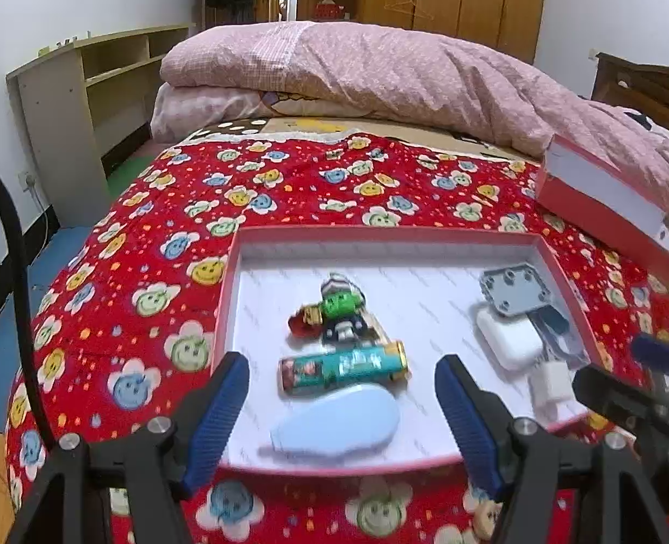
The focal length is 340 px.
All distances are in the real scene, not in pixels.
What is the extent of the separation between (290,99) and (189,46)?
28.9cm

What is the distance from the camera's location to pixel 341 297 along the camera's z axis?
0.739ft

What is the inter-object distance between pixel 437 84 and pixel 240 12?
252.3 centimetres

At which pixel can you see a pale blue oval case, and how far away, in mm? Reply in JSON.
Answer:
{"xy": [337, 425], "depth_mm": 179}

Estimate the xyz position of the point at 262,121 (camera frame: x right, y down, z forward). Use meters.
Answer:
(-0.150, -0.312, 0.631)

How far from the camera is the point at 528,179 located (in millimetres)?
495

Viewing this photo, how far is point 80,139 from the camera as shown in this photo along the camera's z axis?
885mm

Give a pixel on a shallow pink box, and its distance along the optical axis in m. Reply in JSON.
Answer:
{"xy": [385, 238], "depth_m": 0.270}

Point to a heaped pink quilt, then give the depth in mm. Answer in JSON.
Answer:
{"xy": [381, 68], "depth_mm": 621}

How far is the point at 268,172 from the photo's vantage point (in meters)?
0.410

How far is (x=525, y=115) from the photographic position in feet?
1.964

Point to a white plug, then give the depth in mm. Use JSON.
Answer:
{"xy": [549, 381], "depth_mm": 192}

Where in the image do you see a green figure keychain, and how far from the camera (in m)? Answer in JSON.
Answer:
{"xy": [337, 306], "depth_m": 0.222}

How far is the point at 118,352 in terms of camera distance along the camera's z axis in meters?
0.202

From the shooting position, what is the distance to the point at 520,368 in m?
0.211

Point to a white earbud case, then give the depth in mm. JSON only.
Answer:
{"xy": [508, 344], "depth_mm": 215}

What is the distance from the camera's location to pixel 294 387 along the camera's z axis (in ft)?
0.640

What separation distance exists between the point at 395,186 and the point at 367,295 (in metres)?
0.212

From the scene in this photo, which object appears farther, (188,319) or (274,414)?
(188,319)

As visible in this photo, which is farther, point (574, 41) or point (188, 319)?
point (574, 41)

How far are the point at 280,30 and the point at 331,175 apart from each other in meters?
0.554

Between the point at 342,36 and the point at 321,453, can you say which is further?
the point at 342,36

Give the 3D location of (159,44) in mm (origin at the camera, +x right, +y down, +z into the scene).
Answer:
(-972, -1248, 1332)
